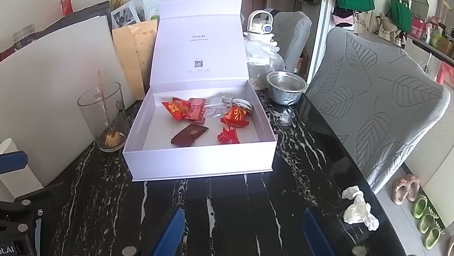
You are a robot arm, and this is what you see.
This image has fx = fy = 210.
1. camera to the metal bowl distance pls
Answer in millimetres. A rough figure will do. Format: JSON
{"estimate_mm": 505}
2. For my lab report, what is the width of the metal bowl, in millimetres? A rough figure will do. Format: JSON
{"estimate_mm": 76}
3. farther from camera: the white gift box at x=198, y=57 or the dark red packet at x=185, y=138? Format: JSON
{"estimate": "white gift box"}
